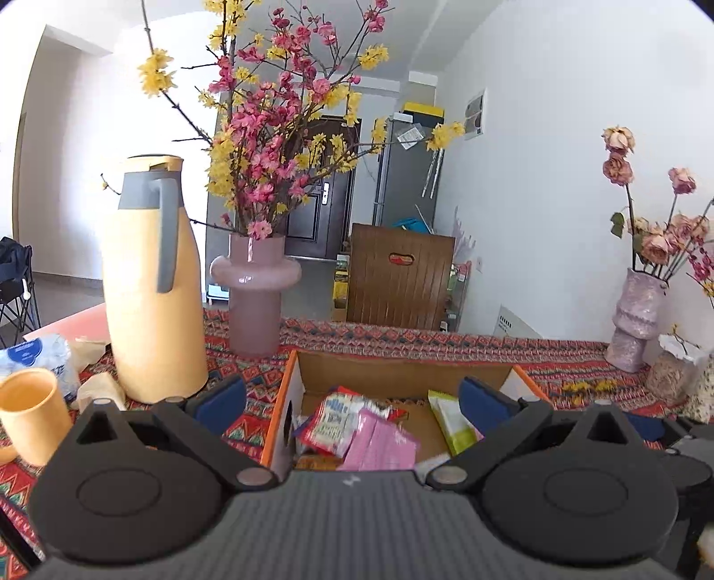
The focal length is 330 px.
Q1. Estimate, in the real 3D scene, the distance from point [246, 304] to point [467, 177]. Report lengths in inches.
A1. 86.1 inches

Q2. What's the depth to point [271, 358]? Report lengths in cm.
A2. 54.1 centimeters

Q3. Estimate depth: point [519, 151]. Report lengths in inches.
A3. 57.9 inches

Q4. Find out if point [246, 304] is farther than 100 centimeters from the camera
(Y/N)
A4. N

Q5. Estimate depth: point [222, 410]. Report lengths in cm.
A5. 10.6 centimeters

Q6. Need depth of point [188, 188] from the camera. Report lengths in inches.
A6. 96.5 inches

